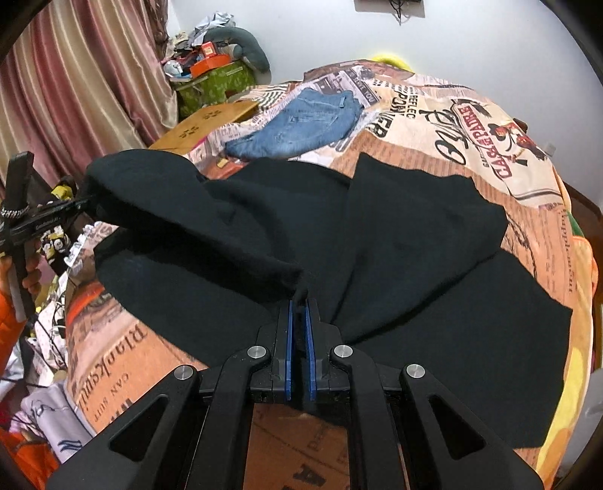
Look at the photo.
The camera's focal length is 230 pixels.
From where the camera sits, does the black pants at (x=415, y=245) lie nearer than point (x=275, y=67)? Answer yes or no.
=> Yes.
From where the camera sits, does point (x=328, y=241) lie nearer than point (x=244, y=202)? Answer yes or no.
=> Yes.
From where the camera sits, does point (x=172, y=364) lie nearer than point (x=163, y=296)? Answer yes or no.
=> Yes.
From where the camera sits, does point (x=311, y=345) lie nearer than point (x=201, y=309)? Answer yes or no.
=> Yes.
